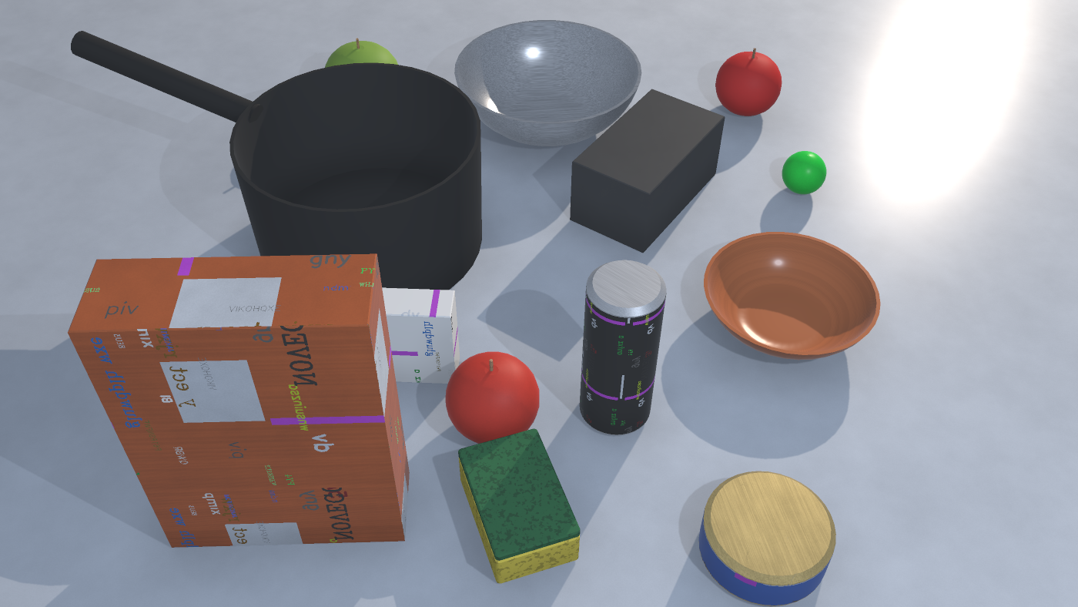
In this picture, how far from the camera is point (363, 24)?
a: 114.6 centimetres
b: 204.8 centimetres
a
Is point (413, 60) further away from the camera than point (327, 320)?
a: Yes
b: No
a
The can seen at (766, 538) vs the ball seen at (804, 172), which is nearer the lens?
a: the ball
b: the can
b
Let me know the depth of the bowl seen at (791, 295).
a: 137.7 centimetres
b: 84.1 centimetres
b
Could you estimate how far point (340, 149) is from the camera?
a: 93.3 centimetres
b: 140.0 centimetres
a
